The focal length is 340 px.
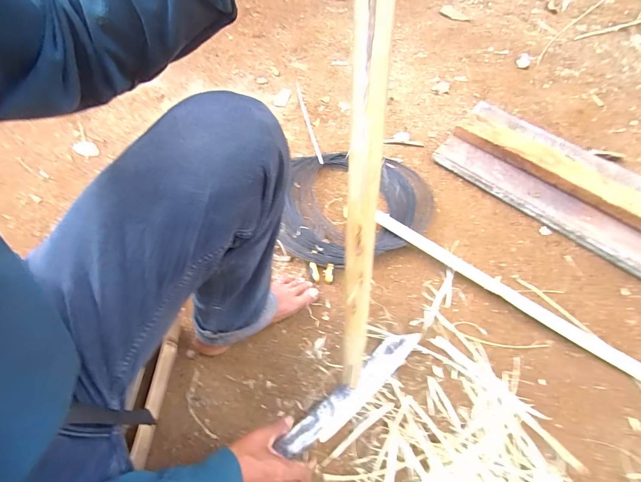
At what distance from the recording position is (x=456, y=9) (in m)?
1.35

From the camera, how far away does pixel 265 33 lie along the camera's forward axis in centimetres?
123.5

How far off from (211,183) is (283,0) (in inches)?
55.47

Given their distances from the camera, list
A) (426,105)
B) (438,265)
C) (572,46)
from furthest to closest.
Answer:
(572,46)
(426,105)
(438,265)

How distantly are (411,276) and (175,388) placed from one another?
51.1 cm

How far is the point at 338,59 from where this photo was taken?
115.1 centimetres

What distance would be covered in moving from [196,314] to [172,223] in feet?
0.86

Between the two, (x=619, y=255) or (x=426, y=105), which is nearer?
(x=619, y=255)

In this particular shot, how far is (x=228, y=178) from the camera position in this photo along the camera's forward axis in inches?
11.54

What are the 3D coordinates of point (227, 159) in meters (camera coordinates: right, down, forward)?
(-0.078, -0.069, 0.286)

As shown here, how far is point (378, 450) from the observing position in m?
0.54

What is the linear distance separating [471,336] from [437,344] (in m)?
0.07

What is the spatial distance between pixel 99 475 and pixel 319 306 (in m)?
0.42

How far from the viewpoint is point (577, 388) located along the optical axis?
2.089ft

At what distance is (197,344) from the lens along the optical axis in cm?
59.0

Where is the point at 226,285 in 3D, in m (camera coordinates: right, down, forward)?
(-0.123, 0.059, 0.444)

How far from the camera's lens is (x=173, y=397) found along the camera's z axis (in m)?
0.59

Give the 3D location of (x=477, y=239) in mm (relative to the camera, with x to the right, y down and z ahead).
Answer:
(372, -4, 806)

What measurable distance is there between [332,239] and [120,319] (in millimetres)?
468

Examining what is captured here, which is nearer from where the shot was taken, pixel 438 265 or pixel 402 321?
pixel 402 321

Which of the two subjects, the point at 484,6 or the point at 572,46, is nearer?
the point at 572,46

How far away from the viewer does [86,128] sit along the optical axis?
3.087 ft

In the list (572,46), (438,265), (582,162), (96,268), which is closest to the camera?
(96,268)
